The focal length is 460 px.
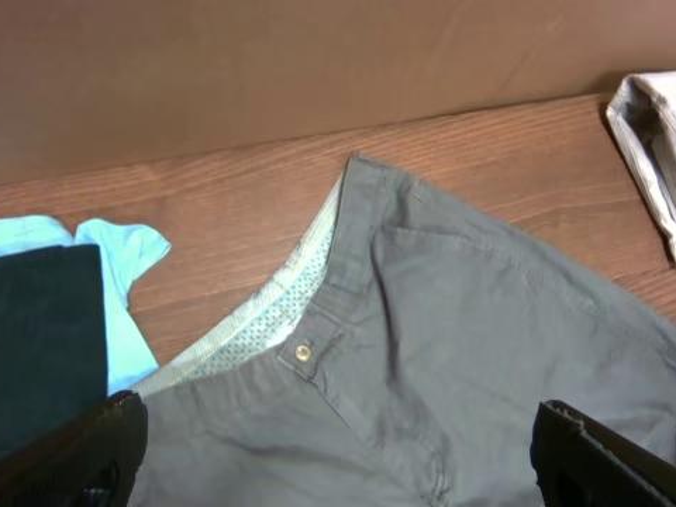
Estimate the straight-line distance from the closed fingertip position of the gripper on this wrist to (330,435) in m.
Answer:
0.378

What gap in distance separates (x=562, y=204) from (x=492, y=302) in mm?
170

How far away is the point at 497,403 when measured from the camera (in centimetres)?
47.8

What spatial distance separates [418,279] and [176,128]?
301 millimetres

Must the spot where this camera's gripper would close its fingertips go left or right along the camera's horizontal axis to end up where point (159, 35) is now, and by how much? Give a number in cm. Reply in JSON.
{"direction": "left", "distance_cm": 13.4}

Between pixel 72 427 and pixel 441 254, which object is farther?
pixel 441 254

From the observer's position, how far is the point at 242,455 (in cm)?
42.8

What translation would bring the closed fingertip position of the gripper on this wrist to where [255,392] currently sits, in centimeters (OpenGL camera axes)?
(-8.1, -10.2, -35.4)

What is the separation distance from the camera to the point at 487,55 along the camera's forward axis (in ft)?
1.614

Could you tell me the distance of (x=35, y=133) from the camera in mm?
413

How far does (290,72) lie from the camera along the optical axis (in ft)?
1.401

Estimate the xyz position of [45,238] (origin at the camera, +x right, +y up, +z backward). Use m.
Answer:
(-0.286, 0.014, -0.447)

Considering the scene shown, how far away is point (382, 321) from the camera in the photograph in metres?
0.491

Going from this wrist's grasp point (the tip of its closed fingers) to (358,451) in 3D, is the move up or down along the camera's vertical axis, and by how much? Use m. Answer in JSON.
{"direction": "down", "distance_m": 0.159}

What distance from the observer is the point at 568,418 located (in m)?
0.082

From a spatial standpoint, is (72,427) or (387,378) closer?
(72,427)

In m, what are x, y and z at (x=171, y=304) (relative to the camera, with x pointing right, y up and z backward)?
(-0.170, -0.052, -0.466)

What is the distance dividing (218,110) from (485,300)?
0.349m

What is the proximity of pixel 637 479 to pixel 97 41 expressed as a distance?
1.293 ft

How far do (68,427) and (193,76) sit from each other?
37.8 centimetres

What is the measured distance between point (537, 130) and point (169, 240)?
484 millimetres

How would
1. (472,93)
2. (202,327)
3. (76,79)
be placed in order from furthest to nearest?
(472,93), (202,327), (76,79)

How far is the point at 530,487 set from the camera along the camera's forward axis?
0.453 meters

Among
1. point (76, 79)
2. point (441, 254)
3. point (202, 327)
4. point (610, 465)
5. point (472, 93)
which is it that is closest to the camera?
point (610, 465)

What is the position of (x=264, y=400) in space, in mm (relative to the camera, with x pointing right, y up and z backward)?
(-72, -144, -448)

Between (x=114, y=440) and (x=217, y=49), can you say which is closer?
(x=114, y=440)

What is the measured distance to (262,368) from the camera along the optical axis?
458 millimetres
